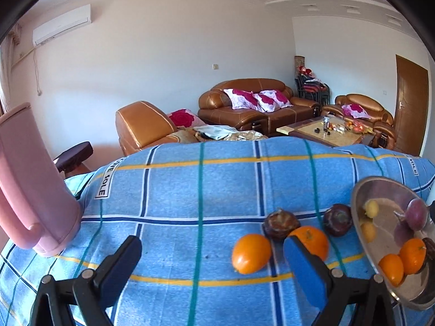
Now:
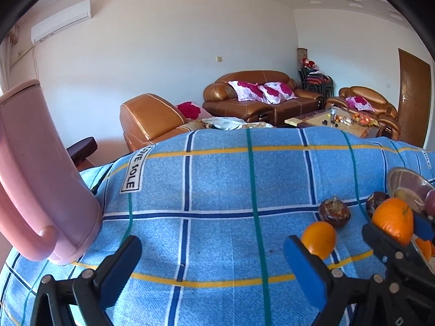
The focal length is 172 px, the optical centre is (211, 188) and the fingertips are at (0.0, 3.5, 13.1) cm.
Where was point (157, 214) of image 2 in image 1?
[119, 218]
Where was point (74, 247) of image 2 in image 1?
[56, 242]
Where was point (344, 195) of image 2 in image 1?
[299, 207]
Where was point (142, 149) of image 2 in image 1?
[116, 160]
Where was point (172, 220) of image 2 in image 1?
[129, 224]
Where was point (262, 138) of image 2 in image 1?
[214, 151]
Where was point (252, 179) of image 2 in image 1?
[199, 190]
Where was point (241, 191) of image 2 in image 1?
[189, 201]
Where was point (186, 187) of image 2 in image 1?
[144, 196]
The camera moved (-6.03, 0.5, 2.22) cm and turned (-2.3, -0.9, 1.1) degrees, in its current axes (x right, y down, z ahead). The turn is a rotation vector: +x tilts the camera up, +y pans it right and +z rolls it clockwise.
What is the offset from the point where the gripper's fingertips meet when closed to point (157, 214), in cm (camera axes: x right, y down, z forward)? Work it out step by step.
Match in image 1: (119, 218)
Lens distortion: too large to triangulate
Depth by eye ≈ 19.4 cm
Right of the camera ≈ -6.4 cm
Down from the camera ≈ 3.1 cm
From the fingertips = (right, down, depth) − fingertips = (-6.4, 3.1, 19.4) − (0.0, 3.5, 13.1) = (-6.4, -0.4, 6.3) cm
Between the fingers? no
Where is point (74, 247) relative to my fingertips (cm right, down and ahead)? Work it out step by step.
Match in image 1: (56, 242)
Lens distortion: too large to triangulate
Depth by eye ≈ 16.1 cm
Right of the camera ≈ -18.0 cm
Down from the camera ≈ 7.7 cm
From the fingertips = (right, down, depth) − fingertips = (-18.0, 7.7, 16.1) − (0.0, 3.5, 13.1) = (-18.0, 4.2, 3.0) cm
Between the fingers? no
